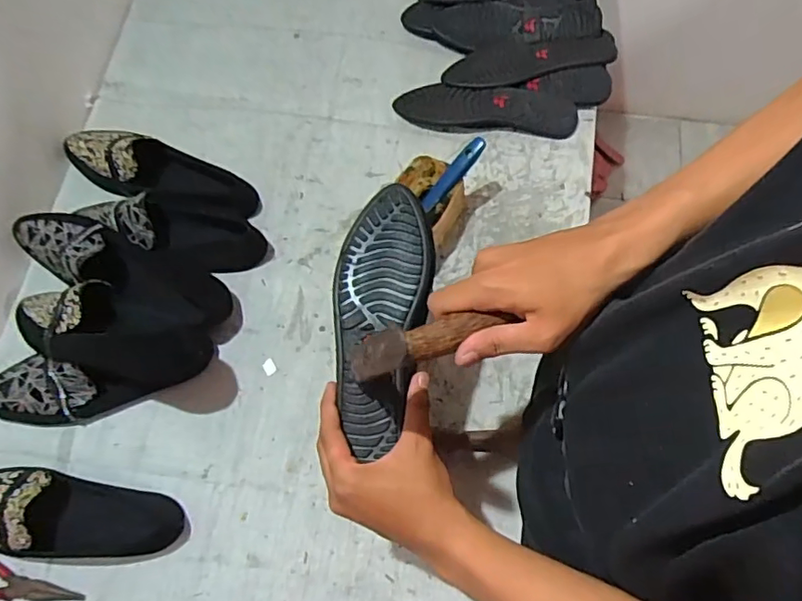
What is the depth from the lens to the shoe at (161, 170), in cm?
69.1
